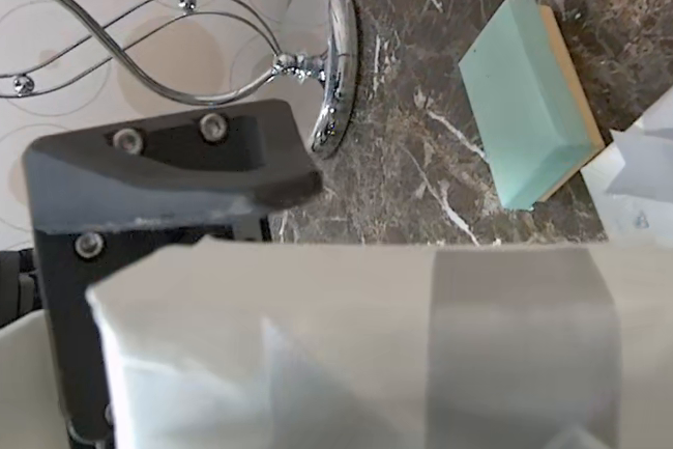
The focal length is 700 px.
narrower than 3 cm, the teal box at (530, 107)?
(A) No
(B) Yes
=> A
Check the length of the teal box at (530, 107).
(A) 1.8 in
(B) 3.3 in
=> B
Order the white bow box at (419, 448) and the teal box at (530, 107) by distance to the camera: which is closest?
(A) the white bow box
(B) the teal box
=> A
